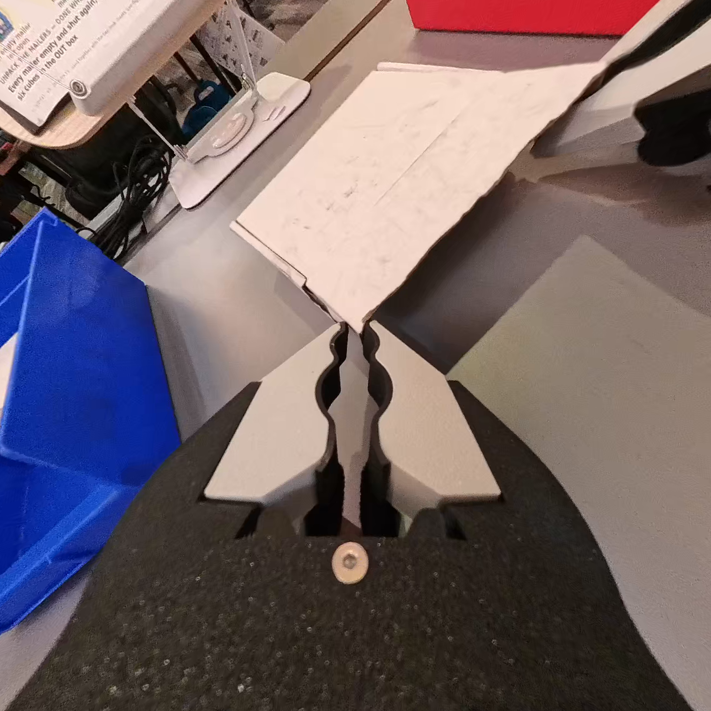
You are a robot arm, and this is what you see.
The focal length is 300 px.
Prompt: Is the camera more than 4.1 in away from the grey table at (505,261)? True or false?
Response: True

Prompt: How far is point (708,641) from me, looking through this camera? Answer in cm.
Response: 9.3 cm

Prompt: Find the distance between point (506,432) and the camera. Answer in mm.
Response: 79 mm

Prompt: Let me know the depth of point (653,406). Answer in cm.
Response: 12.0 cm

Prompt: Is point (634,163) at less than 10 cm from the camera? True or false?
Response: False

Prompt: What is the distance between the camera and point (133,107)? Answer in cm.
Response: 30.5 cm

